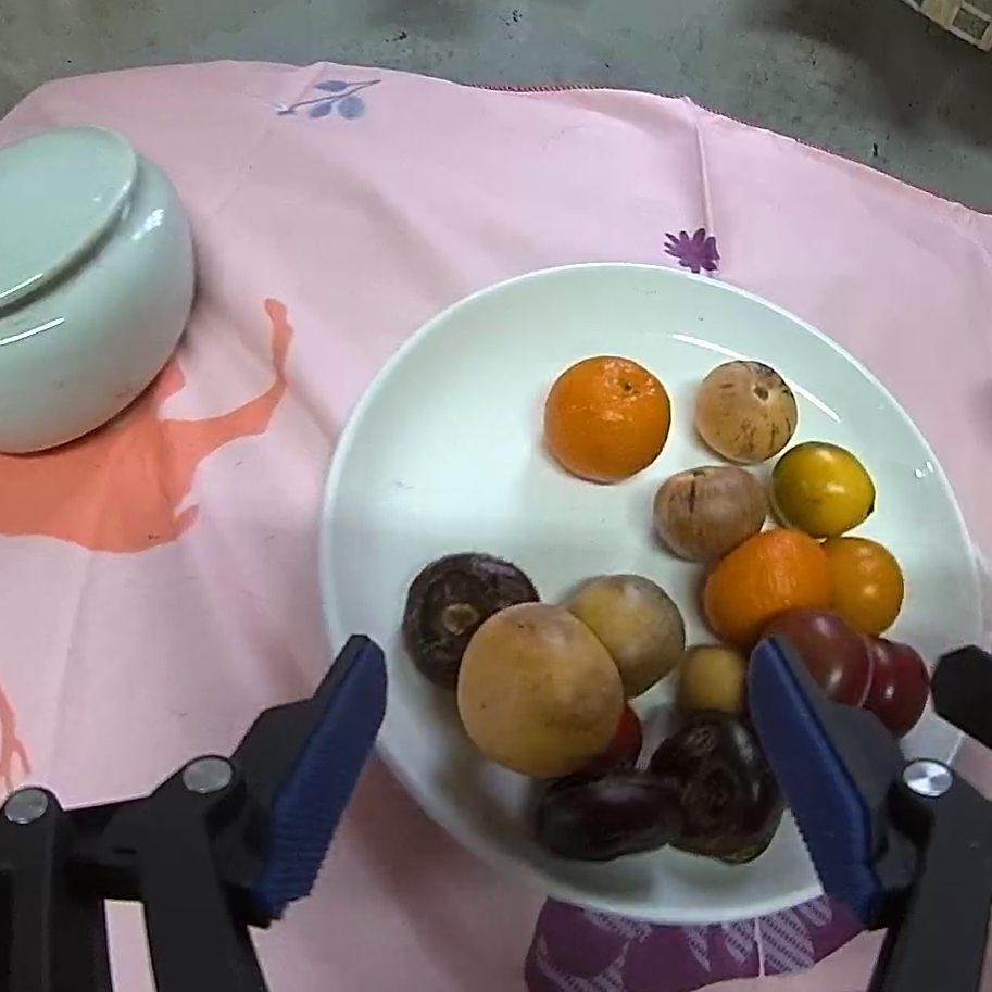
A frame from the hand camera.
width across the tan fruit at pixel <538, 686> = 1.7 inches
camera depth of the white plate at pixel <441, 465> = 9.5 inches
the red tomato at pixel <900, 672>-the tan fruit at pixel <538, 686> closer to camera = the tan fruit
